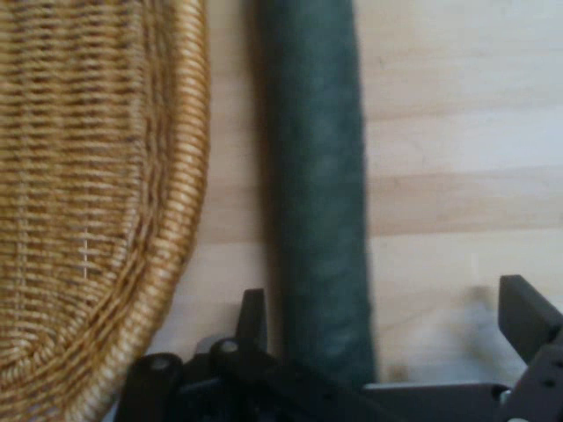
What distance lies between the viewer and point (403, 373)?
19.4 centimetres

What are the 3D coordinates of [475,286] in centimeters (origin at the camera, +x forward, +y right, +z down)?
(19.5, 7.1, 2.8)

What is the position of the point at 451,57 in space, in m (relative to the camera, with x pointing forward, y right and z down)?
(0.208, 0.066, -0.059)

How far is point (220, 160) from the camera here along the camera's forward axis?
21.9 centimetres

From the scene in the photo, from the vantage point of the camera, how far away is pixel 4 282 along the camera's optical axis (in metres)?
0.217

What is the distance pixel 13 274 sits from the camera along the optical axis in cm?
21.7

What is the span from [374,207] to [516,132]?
0.196ft

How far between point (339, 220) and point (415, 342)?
0.177 feet

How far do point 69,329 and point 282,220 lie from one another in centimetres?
9.4

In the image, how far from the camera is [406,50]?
211 mm

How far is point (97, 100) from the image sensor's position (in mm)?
224

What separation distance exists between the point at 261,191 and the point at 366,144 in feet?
0.149

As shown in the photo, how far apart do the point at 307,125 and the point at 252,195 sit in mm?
41

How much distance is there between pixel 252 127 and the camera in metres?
0.219

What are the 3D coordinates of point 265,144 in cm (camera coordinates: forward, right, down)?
(21.7, -0.7, -2.7)

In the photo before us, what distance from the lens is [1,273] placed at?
21.8cm

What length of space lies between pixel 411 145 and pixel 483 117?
2.9cm

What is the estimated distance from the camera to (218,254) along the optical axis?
0.213 metres
